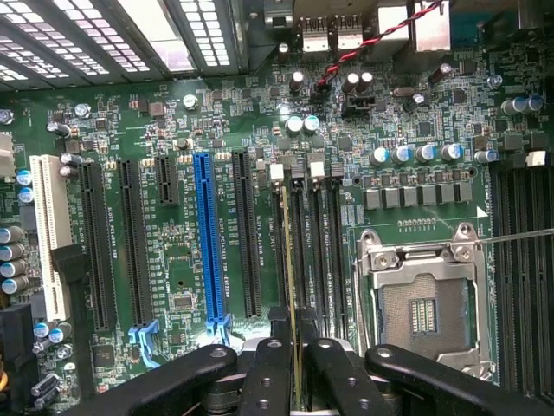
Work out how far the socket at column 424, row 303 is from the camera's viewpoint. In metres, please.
0.193 metres
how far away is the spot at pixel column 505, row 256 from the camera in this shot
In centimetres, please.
19.2 centimetres
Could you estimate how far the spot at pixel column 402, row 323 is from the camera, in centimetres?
19.2 centimetres
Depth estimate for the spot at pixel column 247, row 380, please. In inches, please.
3.4 inches
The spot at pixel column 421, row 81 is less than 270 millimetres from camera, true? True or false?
true
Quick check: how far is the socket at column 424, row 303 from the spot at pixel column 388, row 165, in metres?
0.081 metres
